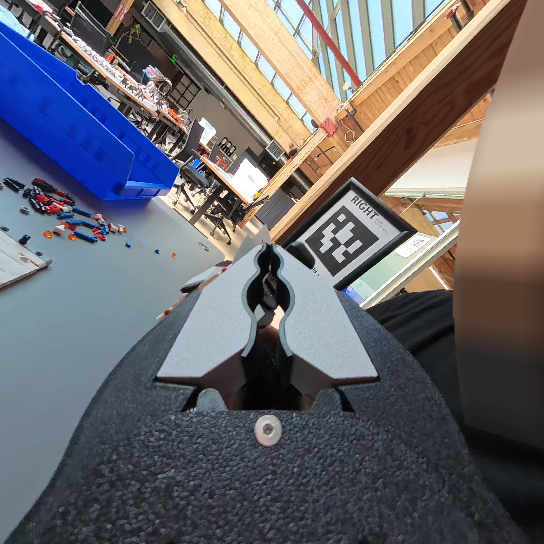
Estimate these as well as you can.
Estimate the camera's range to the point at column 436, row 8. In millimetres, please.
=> 2276
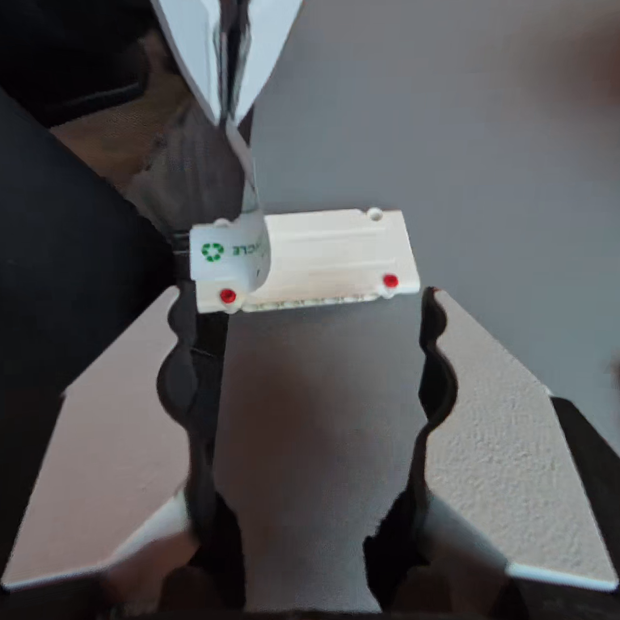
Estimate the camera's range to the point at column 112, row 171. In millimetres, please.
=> 1222
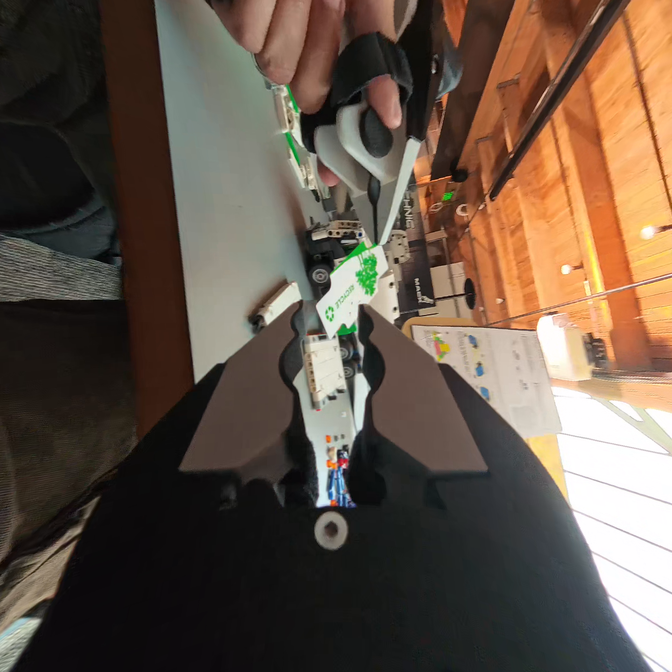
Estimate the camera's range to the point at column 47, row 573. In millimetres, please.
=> 165
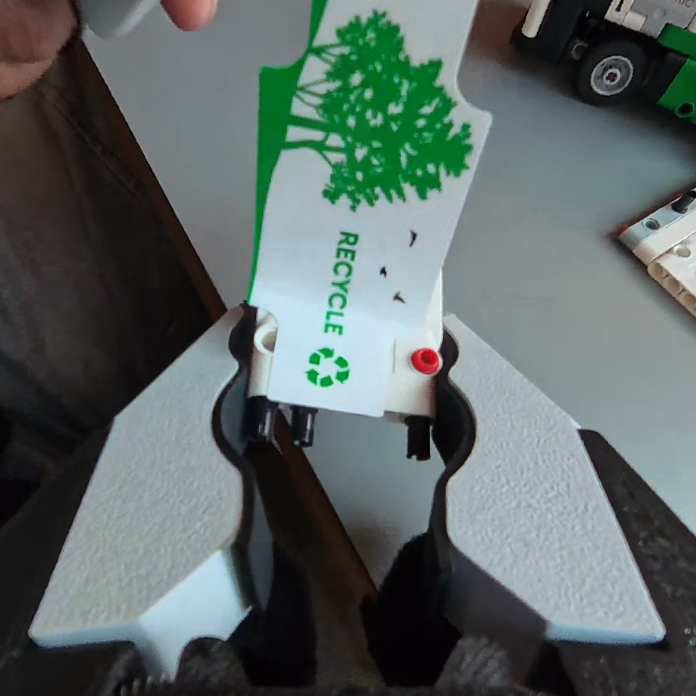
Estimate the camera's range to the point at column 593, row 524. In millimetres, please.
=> 74
